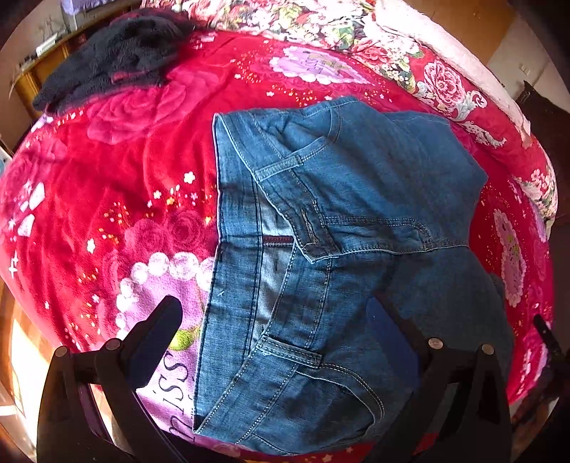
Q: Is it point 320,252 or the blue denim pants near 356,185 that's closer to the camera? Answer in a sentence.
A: Of point 320,252 and the blue denim pants near 356,185, the one in front from the camera's view is point 320,252.
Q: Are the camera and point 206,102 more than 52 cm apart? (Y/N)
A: N
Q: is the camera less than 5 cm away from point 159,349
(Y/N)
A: N
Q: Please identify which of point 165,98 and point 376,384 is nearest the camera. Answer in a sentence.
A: Between point 165,98 and point 376,384, the lens is nearest to point 376,384.
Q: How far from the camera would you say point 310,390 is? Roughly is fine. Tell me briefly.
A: The range from the camera to point 310,390 is 14 cm.
